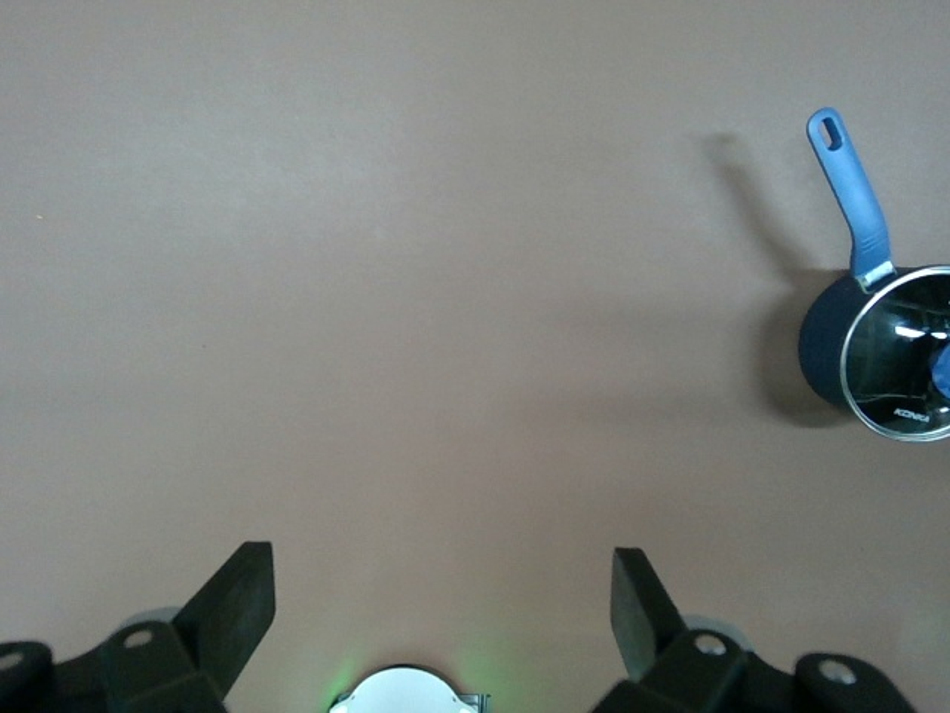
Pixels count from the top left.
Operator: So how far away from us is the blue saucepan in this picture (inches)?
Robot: approximately 24.1 in
